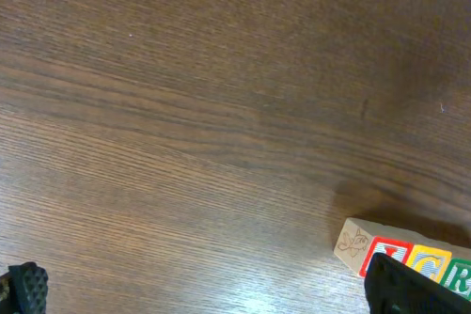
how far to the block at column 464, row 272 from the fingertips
216 mm
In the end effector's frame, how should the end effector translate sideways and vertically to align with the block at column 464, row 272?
right by 182 mm / down by 80 mm
